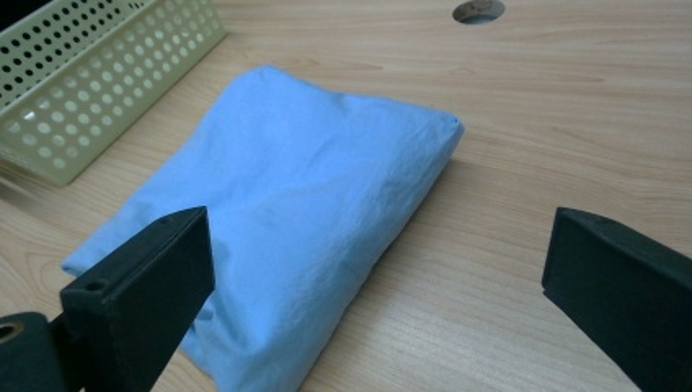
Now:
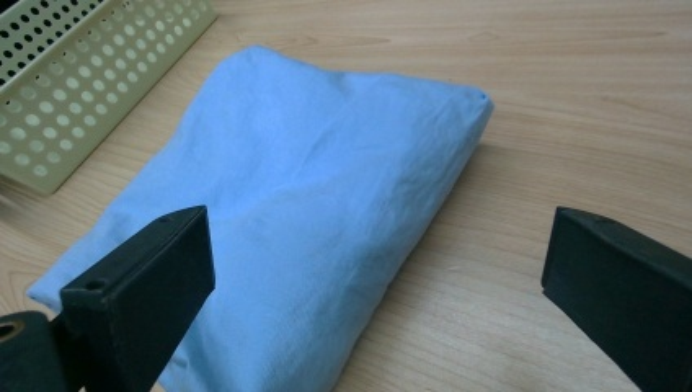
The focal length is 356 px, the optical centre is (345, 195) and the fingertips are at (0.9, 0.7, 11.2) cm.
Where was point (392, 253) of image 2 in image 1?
[377, 240]
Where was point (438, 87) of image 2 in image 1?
[420, 111]
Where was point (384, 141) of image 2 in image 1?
[374, 151]
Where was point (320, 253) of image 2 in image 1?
[320, 236]
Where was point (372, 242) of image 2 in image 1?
[362, 229]
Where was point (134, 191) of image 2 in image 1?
[155, 184]
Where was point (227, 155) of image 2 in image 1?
[239, 158]
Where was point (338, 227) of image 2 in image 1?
[335, 216]
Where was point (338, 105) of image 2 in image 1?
[337, 121]
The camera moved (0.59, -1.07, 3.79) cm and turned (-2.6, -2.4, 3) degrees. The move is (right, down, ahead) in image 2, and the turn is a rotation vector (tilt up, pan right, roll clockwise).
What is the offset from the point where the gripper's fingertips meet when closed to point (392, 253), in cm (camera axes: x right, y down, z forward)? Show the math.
In image 1: (377, 240)
Lens distortion: small
Without the rotation = (377, 240) rotated by (2.6, 2.4, -3) degrees = (394, 222)
Parallax in y = 222 - 253 = -31 px
Pixels from centre = 222 - 195 = 27 px
Depth = (focal length * move down - pixels from centre * move ahead) / parallax = (356 * (-1.07) - 27 * 3.79) / (-31) = (-380.92 - 102.33) / (-31) = -483.25 / (-31) = 15.6 cm
Right of the camera = (x - centre x) * depth / focal length = (392 - 345) * 15.6 / 356 = 2.1 cm
Down from the camera = (y - centre y) * depth / focal length = (253 - 195) * 15.6 / 356 = 2.5 cm
From the fingertips = (right, down, depth) - fingertips = (2.1, 2.5, 15.6) - (0.9, 0.7, 11.2) = (1.2, 1.8, 4.4) cm
If I closed now, would that point be between the fingertips? no
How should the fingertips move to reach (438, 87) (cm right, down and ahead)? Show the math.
In image 1: (420, 111)
Lens distortion: small
Without the rotation = (420, 111) rotated by (2.6, 2.4, -3) degrees = (432, 89)
Parallax in x = 432 - 438 = -6 px, too small to triangulate
Depth by eye ≈ 18.2 cm
Right of the camera = (x - centre x) * depth / focal length = (438 - 345) * 18.2 / 356 = 4.8 cm
Down from the camera = (y - centre y) * depth / focal length = (87 - 195) * 18.2 / 356 = -5.5 cm
From the fingertips = (right, down, depth) - fingertips = (4.8, -5.5, 18.2) - (0.9, 0.7, 11.2) = (3.9, -6.2, 7.0) cm
If I closed now, would that point be between the fingertips? no
